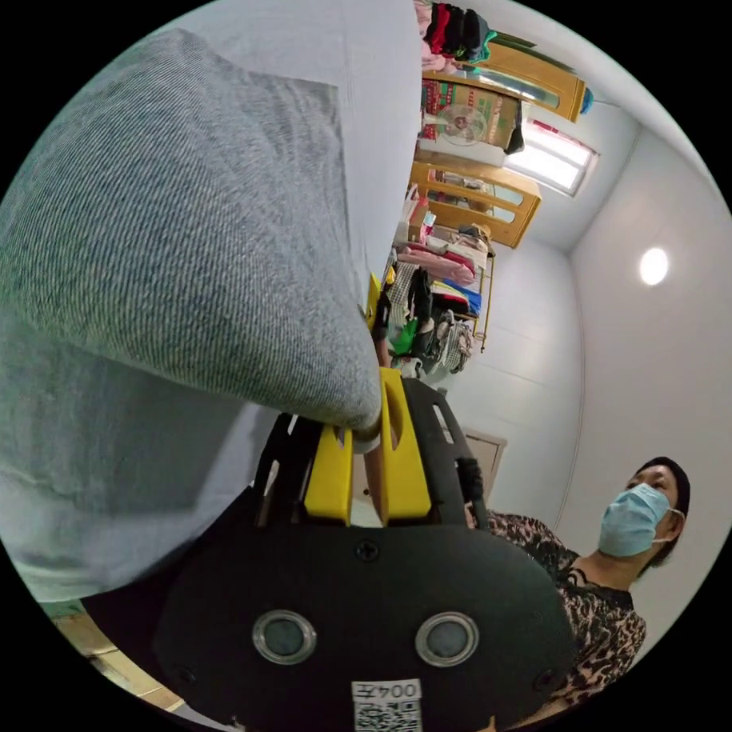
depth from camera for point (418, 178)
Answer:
Point (418, 178) sits about 217 cm away.
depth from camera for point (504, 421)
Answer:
Point (504, 421) sits about 193 cm away.
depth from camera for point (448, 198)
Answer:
Point (448, 198) sits about 253 cm away.
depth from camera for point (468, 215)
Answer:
Point (468, 215) sits about 245 cm away.
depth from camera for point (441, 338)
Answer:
Point (441, 338) sits about 175 cm away.
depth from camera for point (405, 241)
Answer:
Point (405, 241) sits about 201 cm away.
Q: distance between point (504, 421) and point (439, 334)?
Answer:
My estimate is 111 cm.
